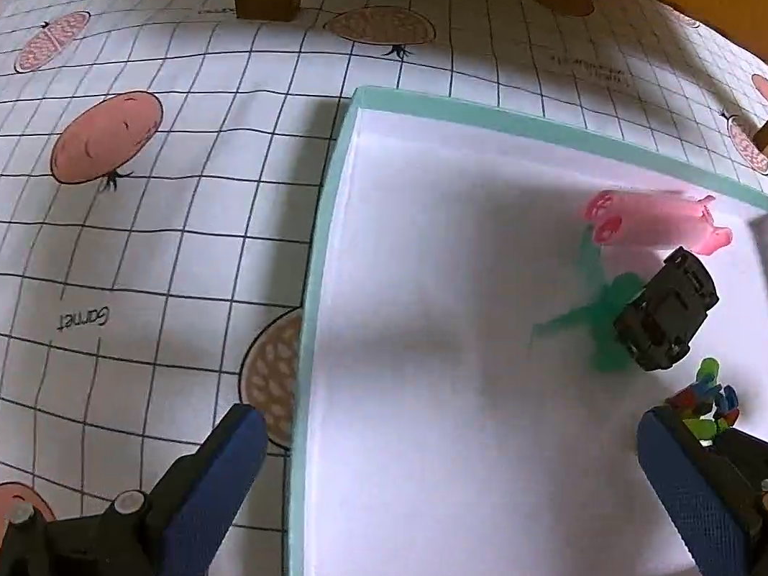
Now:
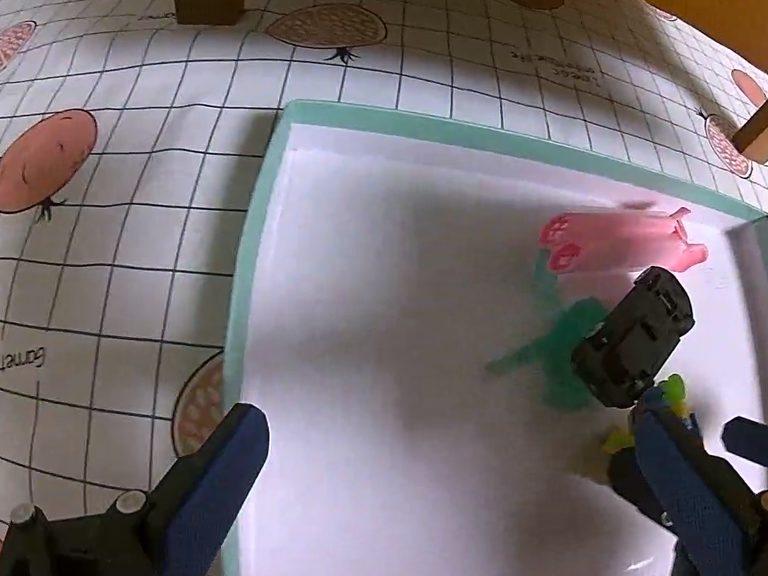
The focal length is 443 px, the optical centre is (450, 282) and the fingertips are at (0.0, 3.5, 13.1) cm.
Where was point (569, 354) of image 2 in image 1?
[611, 321]
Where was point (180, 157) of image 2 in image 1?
[248, 136]
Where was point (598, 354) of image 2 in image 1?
[638, 317]
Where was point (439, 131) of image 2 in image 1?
[492, 119]
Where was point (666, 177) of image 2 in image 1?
[693, 167]
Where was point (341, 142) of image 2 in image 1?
[404, 126]
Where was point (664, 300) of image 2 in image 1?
[692, 278]
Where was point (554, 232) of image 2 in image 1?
[597, 210]
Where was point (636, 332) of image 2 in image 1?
[670, 301]
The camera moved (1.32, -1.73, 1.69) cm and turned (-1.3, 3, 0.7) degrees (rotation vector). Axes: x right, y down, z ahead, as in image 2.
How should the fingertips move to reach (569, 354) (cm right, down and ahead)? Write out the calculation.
In image 1: (611, 321)
Lens distortion: small
Without the rotation = (611, 321) rotated by (1.3, -3, -0.7) degrees = (585, 309)
Disparity in y = 309 - 354 = -45 px
Pixels from centre = 309 - 282 = 27 px
Depth = (focal length · move down - pixels from centre · move ahead) / disparity = (443 · (-1.73) - 27 · 1.69) / (-45) = (-766.39 - 45.63) / (-45) = -812.02 / (-45) = 18.0 cm
Right of the camera ≈ 5.0 cm
Down from the camera ≈ 3.0 cm
Offset = (right, down, depth) - fingertips = (5.0, 3.0, 18.0) - (0.0, 3.5, 13.1) = (5.0, -0.5, 4.9) cm
Would the fingertips close on that exact spot? no
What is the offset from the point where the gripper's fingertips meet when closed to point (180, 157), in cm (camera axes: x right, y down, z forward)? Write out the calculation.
In image 1: (248, 136)
Lens distortion: too large to triangulate
Estimated depth ≈ 16.9 cm
Right of the camera ≈ -12.3 cm
Down from the camera ≈ -5.7 cm
Offset = (right, down, depth) - fingertips = (-12.3, -5.7, 16.9) - (0.0, 3.5, 13.1) = (-12.3, -9.2, 3.8) cm
Would the fingertips close on that exact spot? no
